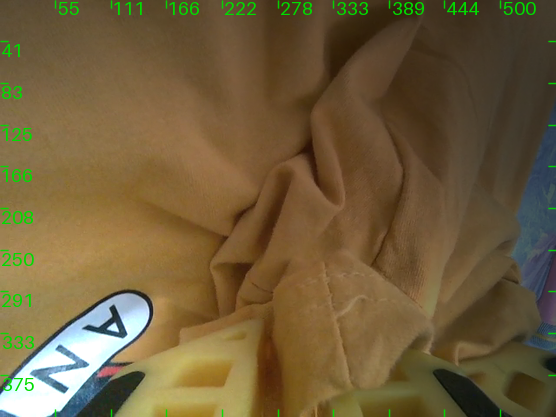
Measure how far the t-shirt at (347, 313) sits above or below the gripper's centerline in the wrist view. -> up: 2.3 cm
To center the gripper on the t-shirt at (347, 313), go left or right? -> right
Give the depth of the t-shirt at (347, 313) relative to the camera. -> 6.8 cm
